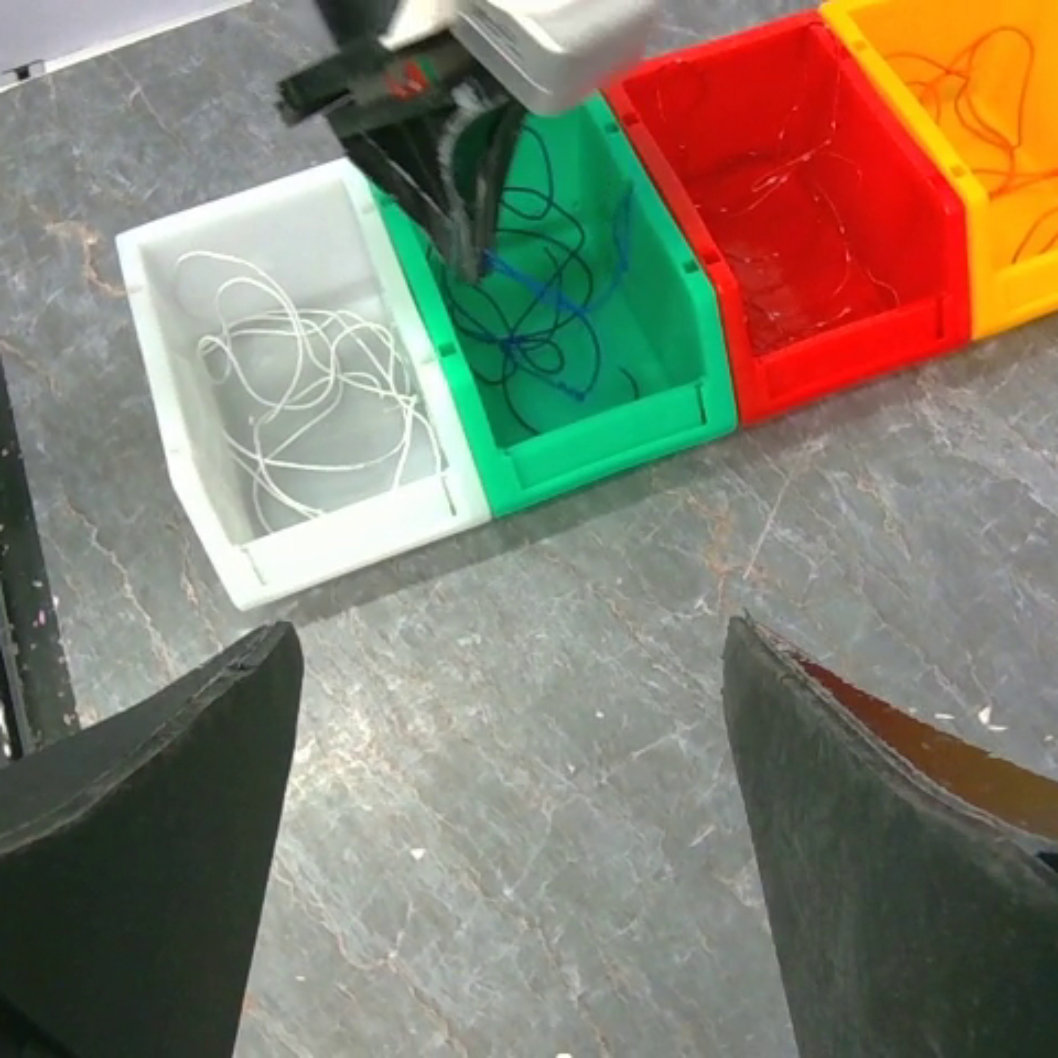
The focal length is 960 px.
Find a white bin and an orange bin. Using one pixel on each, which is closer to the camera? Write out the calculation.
White bin: pixel (285, 534), depth: about 41.5 cm
Orange bin: pixel (1056, 133), depth: about 49.2 cm
Comparison: 41.5 < 49.2
Closer: white bin
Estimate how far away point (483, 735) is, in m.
0.419
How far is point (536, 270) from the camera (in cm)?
51.4
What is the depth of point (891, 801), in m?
0.083
